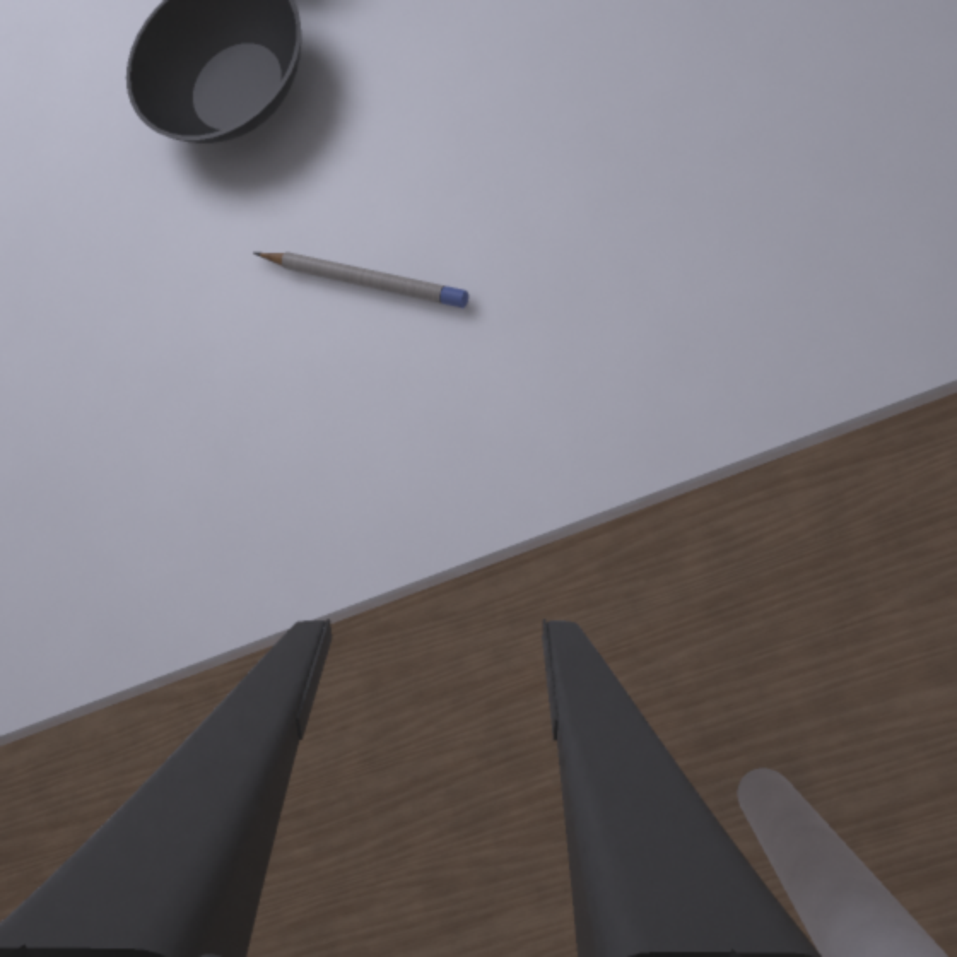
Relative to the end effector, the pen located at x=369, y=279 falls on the left.
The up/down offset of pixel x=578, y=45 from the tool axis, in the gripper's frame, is 135 mm up.
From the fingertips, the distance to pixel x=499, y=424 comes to 255 mm.
